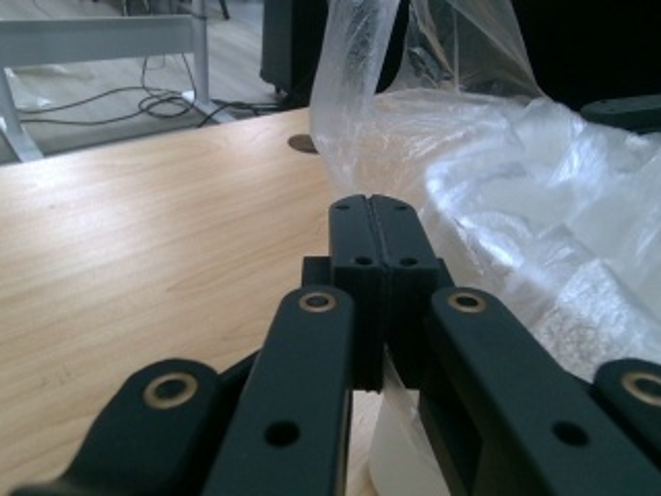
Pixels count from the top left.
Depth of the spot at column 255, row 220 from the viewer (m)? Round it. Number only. 0.37
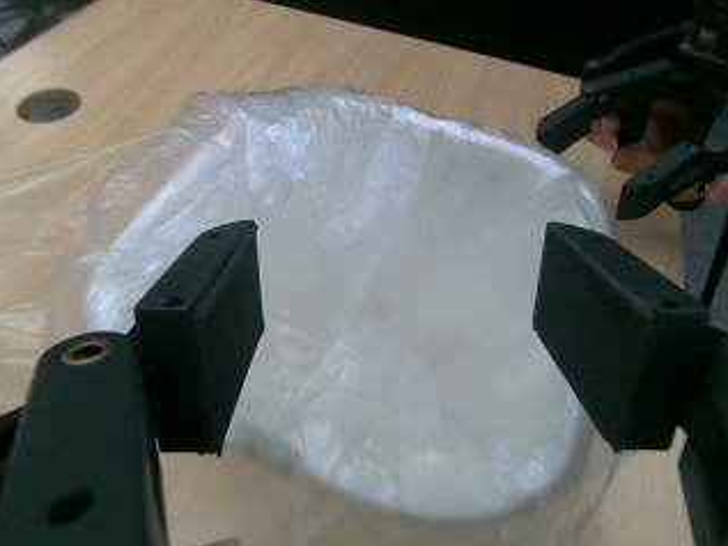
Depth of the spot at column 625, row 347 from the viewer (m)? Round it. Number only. 0.08
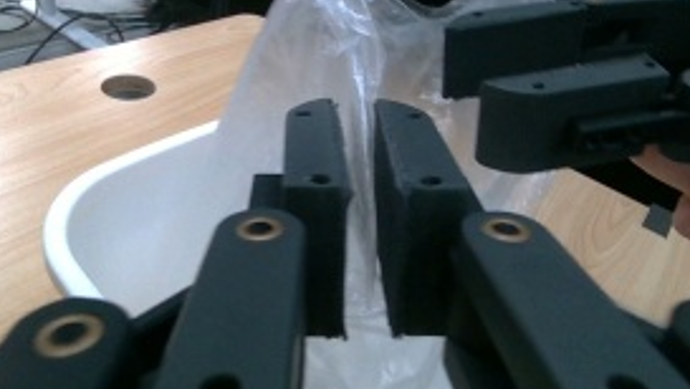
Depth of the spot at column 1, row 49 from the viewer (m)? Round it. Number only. 1.66
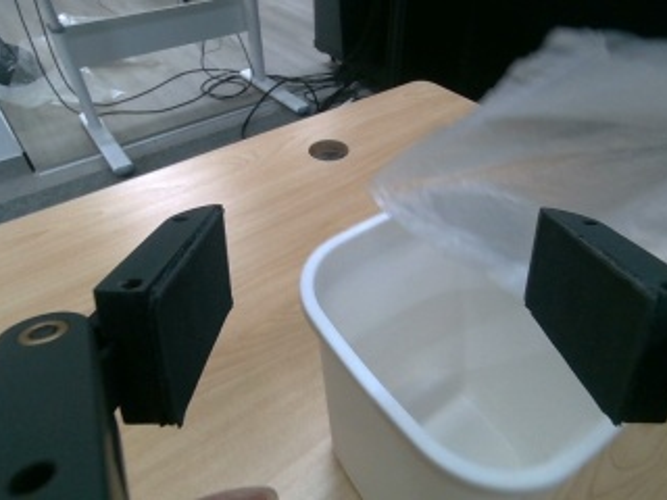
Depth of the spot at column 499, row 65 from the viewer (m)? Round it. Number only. 1.45
